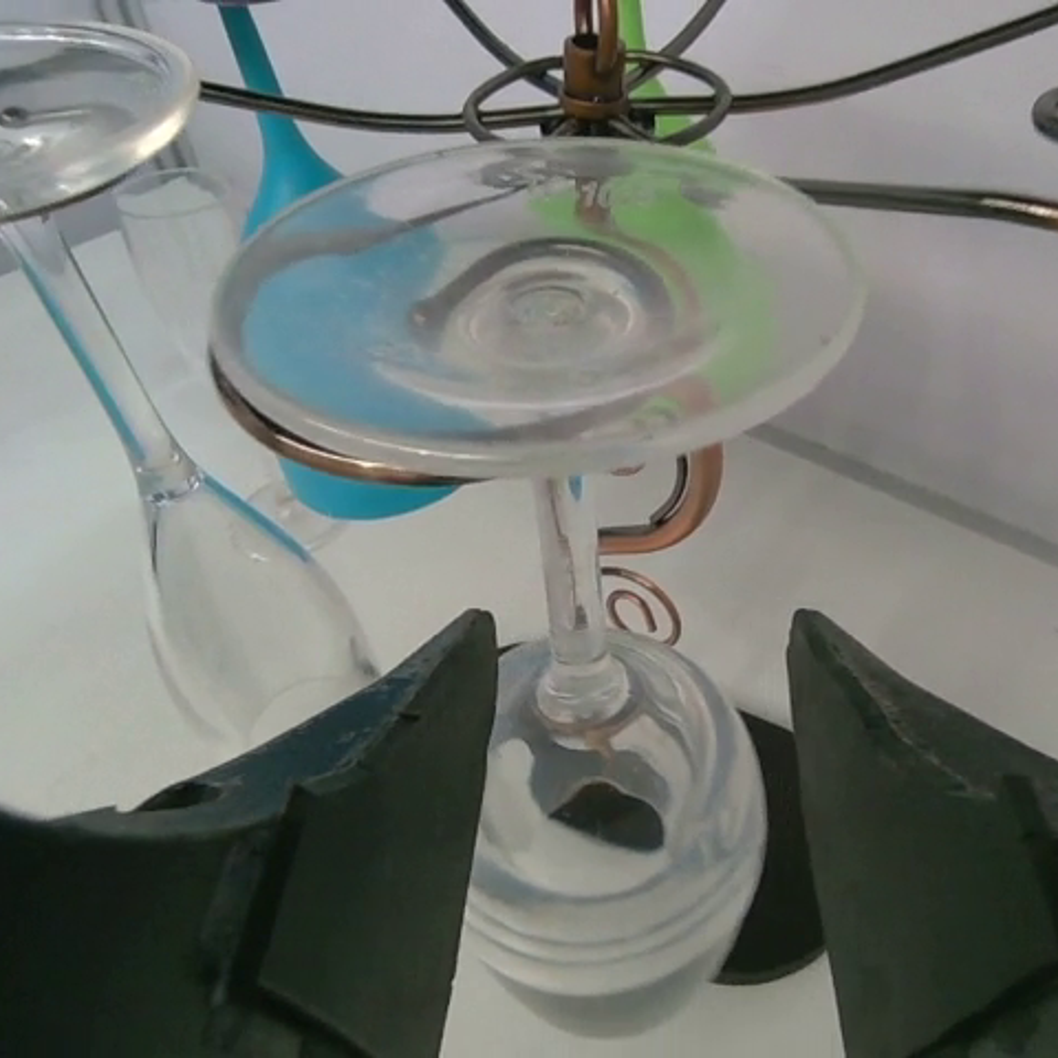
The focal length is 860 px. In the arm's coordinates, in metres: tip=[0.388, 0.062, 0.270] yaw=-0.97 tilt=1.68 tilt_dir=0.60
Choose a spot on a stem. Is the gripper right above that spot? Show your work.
Stem: pixel (164, 468)
Where the gripper would land: (643, 1049)
Error right in the image ≈ -0.107 m
Error up in the image ≈ 0.051 m
Image right, in the arm's axes = (cos(yaw), sin(yaw)) = (cos(-0.97), sin(-0.97)) = (0.565, -0.825)
Image up, in the arm's axes = (-sin(yaw), cos(yaw)) = (0.825, 0.565)
Move = error right × image right + error up × image up = -0.107 × (0.565, -0.825) + 0.051 × (0.825, 0.565) = (-0.018, 0.117) m
Goal = tip + move = (0.388, 0.062) + (-0.018, 0.117) = (0.370, 0.179) m
Distance to move = √((-0.018)² + 0.117²) = 0.118 m
Lined up (within 0.02 m)? 0.118 ≥ 0.02, so no
